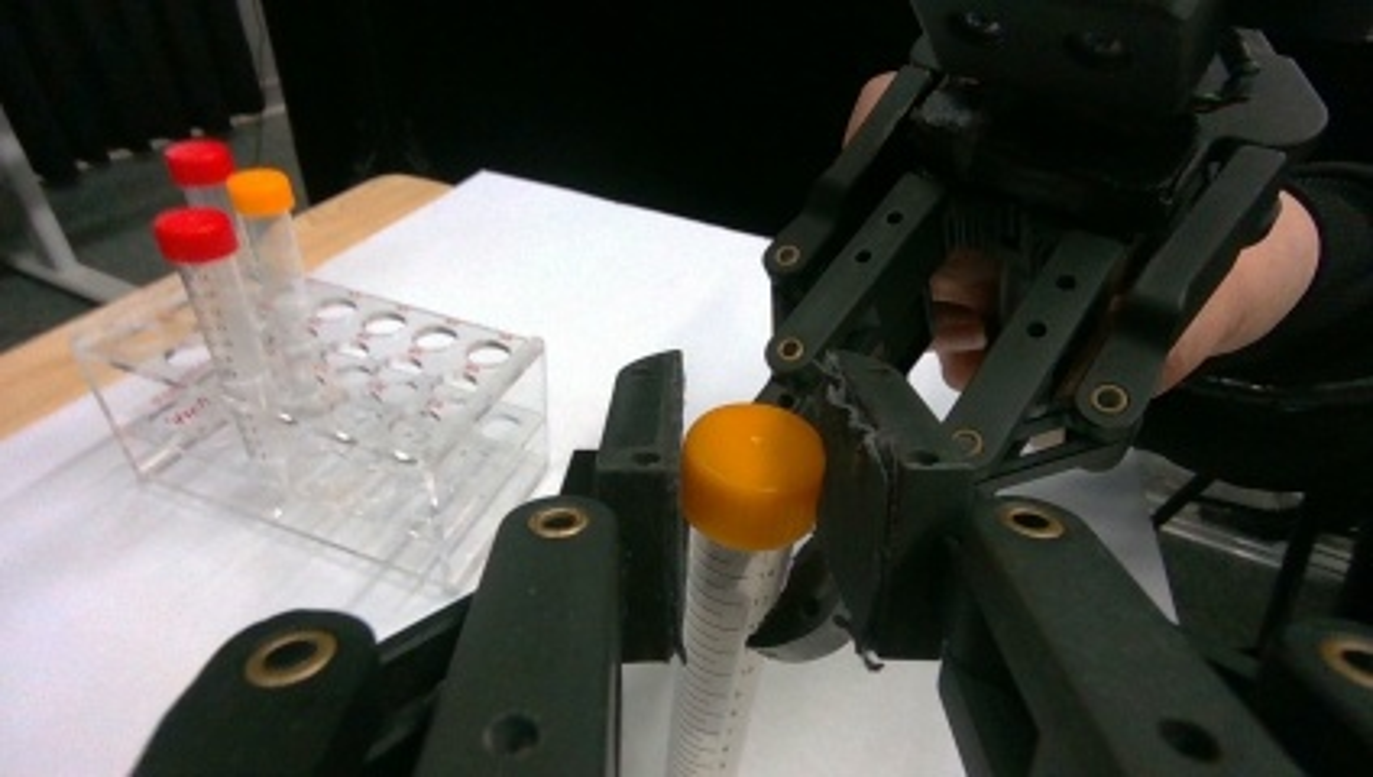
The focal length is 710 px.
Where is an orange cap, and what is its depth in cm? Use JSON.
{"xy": [749, 448], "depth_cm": 9.0}
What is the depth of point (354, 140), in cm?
138.2
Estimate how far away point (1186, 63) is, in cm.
10.6
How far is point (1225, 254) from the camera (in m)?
0.11
